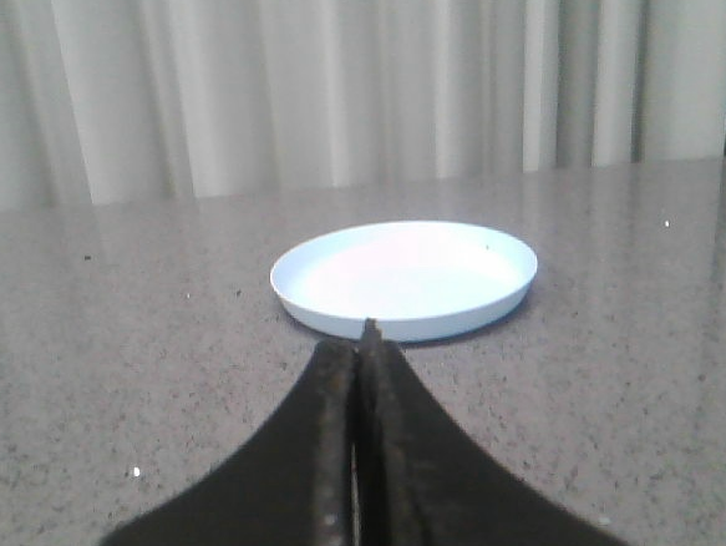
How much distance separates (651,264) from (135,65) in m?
0.596

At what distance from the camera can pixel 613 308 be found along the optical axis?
38.3 centimetres

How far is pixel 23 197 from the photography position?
76.8cm

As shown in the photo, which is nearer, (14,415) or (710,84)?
(14,415)

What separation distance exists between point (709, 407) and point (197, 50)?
0.617 metres

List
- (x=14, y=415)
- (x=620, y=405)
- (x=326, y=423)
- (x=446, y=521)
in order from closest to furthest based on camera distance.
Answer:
(x=446, y=521) < (x=326, y=423) < (x=620, y=405) < (x=14, y=415)

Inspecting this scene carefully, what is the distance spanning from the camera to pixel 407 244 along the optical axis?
0.507m

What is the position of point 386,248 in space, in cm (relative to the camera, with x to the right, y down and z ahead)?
(2.0, -2.0, 50.5)

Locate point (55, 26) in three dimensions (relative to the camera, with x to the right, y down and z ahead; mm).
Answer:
(-348, -278, 683)

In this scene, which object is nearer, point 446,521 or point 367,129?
point 446,521

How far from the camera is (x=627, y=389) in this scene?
301 millimetres

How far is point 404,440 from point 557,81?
0.728 m

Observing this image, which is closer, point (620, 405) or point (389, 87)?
point (620, 405)

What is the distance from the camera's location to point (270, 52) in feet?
2.320

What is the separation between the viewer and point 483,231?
1.582 ft

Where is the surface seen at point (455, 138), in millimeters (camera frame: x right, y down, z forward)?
(112, -163, 740)

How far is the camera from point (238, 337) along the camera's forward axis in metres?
0.388

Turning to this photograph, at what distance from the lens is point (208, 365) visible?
356 mm

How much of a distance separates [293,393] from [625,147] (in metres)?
0.758

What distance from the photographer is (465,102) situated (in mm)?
727

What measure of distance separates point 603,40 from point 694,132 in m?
0.162

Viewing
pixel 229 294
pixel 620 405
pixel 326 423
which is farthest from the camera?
pixel 229 294

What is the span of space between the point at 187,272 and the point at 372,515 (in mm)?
446
